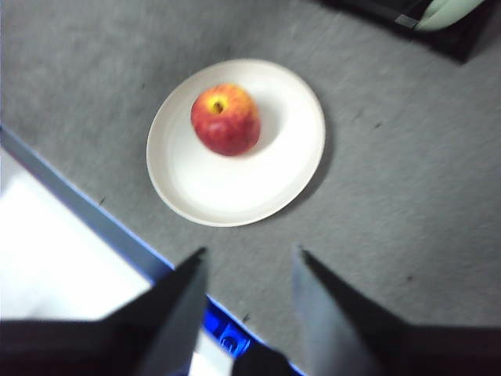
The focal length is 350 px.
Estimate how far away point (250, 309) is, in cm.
35.3
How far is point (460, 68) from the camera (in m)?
0.399
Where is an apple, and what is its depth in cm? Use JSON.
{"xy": [225, 113], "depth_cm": 35.5}
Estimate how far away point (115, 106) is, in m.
0.467
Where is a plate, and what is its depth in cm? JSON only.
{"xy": [211, 188], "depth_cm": 40.0}
